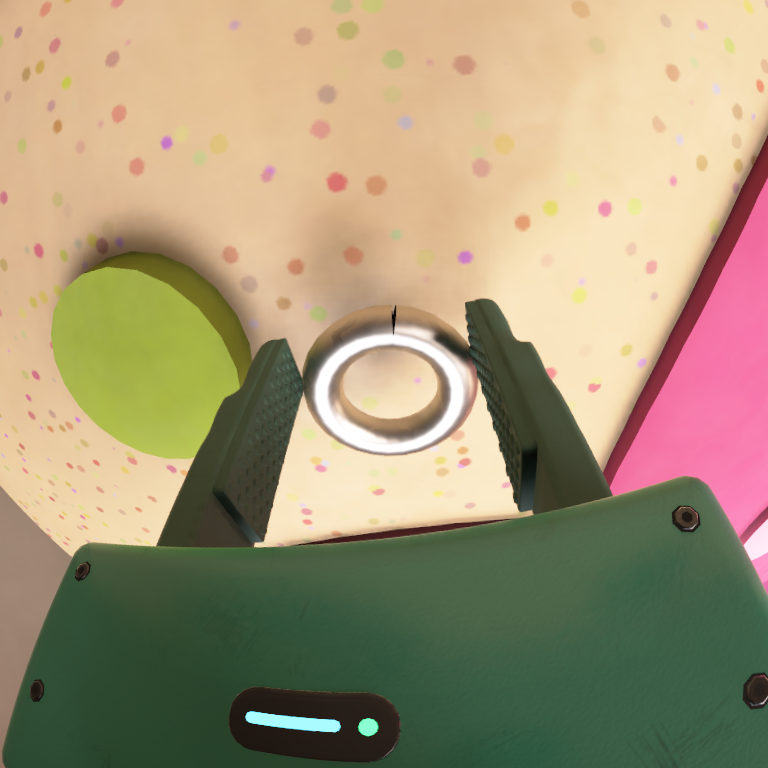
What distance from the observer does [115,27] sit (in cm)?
9.2

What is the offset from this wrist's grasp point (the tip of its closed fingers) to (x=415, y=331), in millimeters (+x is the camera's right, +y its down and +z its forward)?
(12, 1, -17)

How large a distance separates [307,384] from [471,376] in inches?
2.35

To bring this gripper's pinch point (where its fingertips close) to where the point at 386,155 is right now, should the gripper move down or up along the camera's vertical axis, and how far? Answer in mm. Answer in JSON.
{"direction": "up", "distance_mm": 73}

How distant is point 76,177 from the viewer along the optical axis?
5.22 inches

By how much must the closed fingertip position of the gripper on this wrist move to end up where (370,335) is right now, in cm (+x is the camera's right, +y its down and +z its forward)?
(-0.3, 0.2, -1.7)

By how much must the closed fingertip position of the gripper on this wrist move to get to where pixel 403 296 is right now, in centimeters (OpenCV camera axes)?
(1.0, -2.2, 3.0)

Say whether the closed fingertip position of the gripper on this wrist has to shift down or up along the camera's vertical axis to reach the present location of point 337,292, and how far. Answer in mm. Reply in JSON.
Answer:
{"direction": "up", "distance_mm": 24}

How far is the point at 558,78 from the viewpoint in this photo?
0.115 m

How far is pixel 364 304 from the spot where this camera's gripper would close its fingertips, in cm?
3.8

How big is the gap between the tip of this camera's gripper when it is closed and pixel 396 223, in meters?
0.051

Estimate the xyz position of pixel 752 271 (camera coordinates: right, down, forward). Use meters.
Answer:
(0.191, -0.058, 0.135)

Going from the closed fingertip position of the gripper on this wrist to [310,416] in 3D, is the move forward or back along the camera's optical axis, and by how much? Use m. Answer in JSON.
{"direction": "forward", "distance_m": 0.072}

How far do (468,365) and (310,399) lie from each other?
0.059 metres

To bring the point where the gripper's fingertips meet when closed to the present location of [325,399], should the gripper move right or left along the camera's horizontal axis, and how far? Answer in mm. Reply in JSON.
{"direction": "left", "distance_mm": 20}

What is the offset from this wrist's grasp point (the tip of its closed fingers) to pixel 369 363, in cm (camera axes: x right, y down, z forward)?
(-0.6, 0.8, 5.2)

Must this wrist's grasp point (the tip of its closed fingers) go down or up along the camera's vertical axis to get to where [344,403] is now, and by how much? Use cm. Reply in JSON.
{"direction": "down", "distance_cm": 2.5}

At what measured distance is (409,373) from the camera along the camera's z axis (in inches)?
7.87

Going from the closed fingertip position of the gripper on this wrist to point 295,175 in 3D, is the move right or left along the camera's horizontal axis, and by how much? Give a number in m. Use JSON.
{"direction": "left", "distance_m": 0.035}

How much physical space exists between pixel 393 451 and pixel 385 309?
0.060 m
